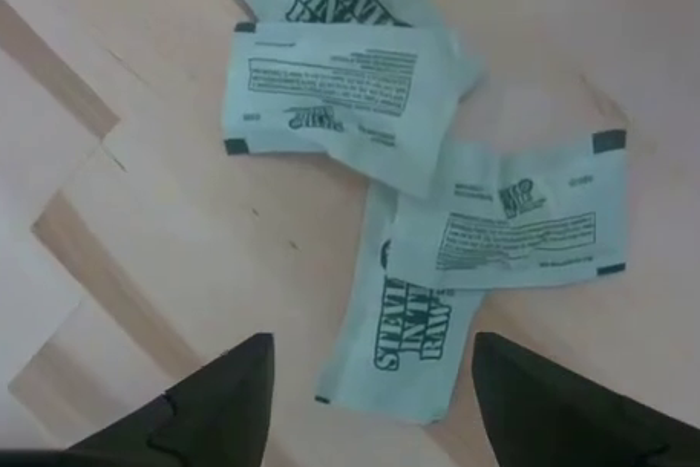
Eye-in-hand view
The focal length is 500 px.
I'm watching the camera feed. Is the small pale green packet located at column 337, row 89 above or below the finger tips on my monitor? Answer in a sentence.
The small pale green packet located at column 337, row 89 appears above the finger tips in the photo.
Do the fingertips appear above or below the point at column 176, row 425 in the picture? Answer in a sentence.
In the picture, the fingertips are above the point at column 176, row 425.
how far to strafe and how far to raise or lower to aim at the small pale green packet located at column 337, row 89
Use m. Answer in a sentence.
In the wrist camera view, aligning the jaws with the small pale green packet located at column 337, row 89 takes a move of 0.009 m to the left and 0.053 m up.
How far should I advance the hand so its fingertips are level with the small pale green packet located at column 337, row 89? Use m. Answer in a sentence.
Along the tool axis, the small pale green packet located at column 337, row 89 sits beyond the tool tip by 0.027 m.
